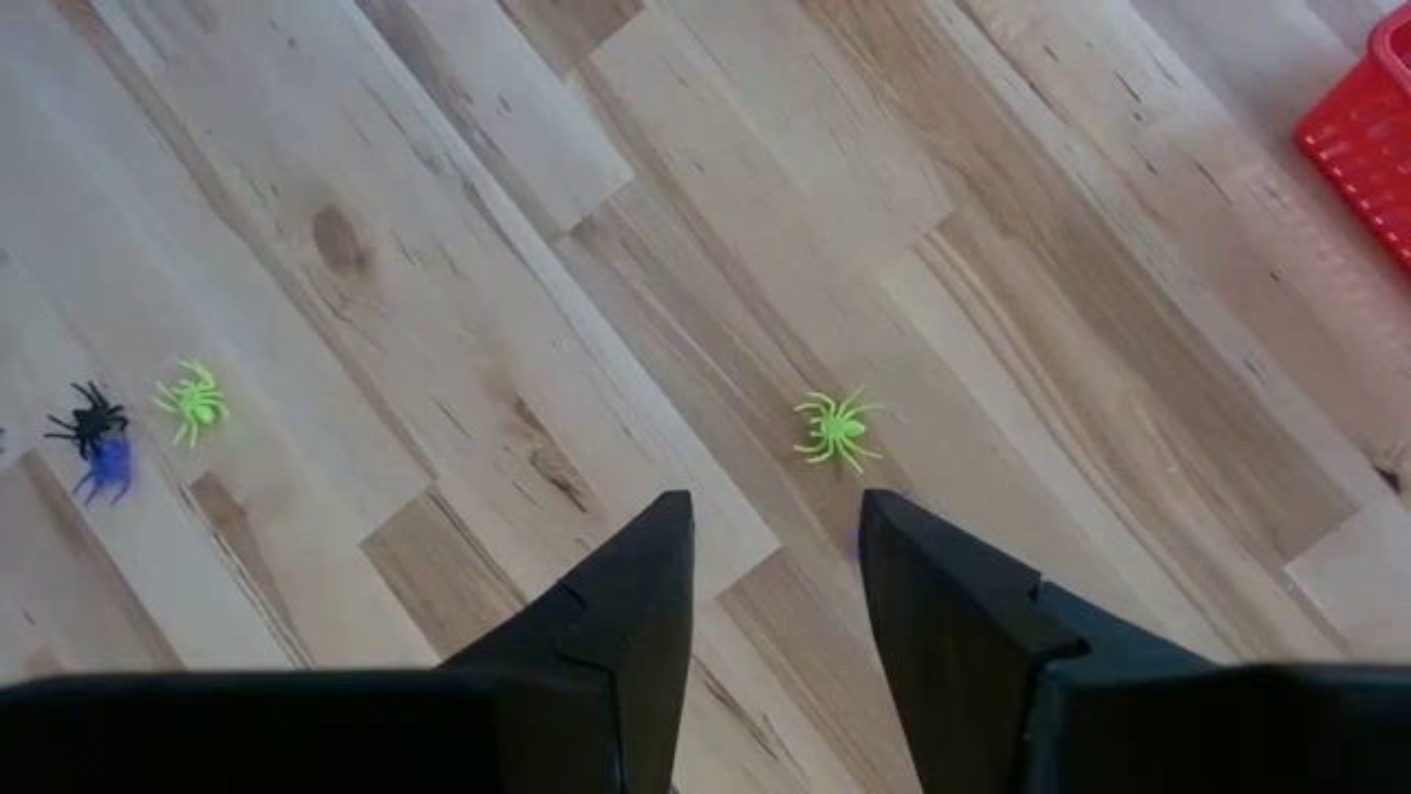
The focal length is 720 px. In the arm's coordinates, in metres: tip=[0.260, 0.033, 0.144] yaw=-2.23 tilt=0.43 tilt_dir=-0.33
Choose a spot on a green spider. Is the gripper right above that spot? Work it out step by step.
Green spider: pixel (838, 428)
Spot straight below the gripper: (808, 468)
Offset right in the picture ≈ 0.010 m
Offset up in the picture ≈ 0.014 m
Picture right, in the arm's axes = (cos(yaw), sin(yaw)) = (cos(-2.23), sin(-2.23)) = (-0.612, -0.790)
Picture up, in the arm's axes = (-sin(yaw), cos(yaw)) = (0.790, -0.612)
Move = offset right * picture right + offset up * picture up = 0.010 * (-0.612, -0.790) + 0.014 * (0.790, -0.612) = (0.005, -0.016) m
New position = tip + move = (0.260, 0.033) + (0.005, -0.016) = (0.265, 0.017) m
Length of the move = sqrt(0.005^2 + (-0.016)^2) = 0.017 m
Lined up (within 0.02 m)? 0.017 < 0.02, so yes
